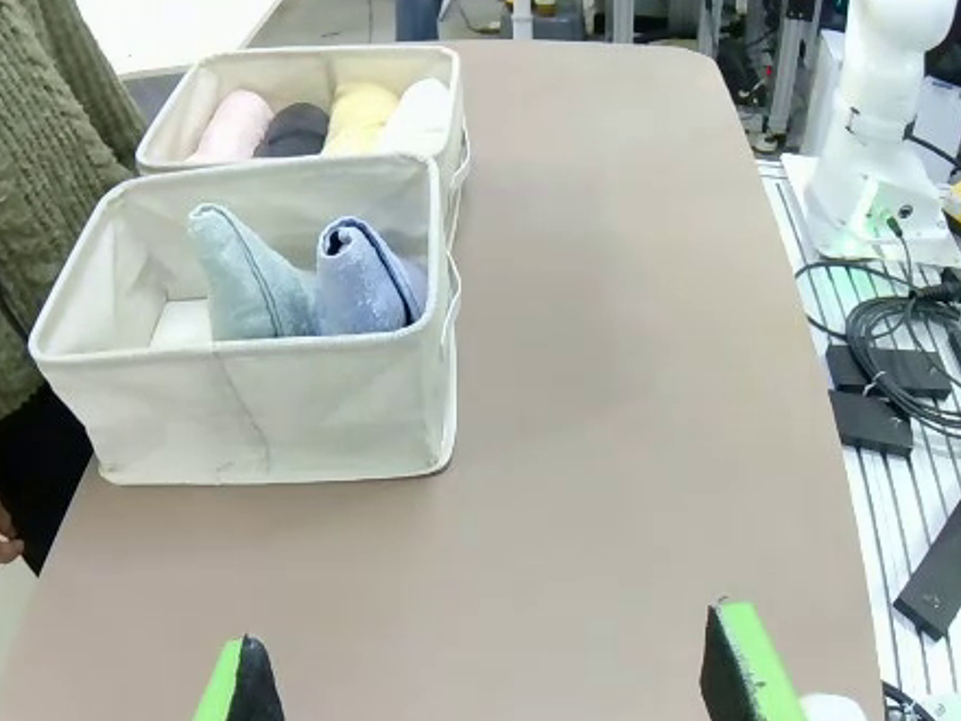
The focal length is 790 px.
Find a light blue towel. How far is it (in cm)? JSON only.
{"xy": [372, 291], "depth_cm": 48.9}
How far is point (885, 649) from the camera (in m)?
0.586
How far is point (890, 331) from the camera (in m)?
0.813
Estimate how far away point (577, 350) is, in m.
0.646
